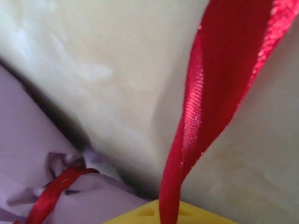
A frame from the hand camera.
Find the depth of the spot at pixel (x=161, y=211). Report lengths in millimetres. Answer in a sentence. The range from the camera to the spot at pixel (x=161, y=211) is 64 millimetres.
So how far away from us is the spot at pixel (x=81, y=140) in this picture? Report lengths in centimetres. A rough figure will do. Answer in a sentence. The spot at pixel (x=81, y=140) appears at a camera distance of 15 centimetres.
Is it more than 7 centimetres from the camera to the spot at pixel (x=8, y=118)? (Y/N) Y.
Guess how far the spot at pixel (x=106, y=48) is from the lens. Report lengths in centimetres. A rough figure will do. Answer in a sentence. The estimated depth of the spot at pixel (x=106, y=48) from the camera is 7 centimetres.
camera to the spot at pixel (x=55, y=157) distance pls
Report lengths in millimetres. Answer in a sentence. The spot at pixel (x=55, y=157) is at a depth of 129 millimetres.
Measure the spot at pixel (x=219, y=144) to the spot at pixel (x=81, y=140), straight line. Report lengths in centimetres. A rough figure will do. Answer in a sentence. The straight-line distance between the spot at pixel (x=219, y=144) and the spot at pixel (x=81, y=140) is 10 centimetres.
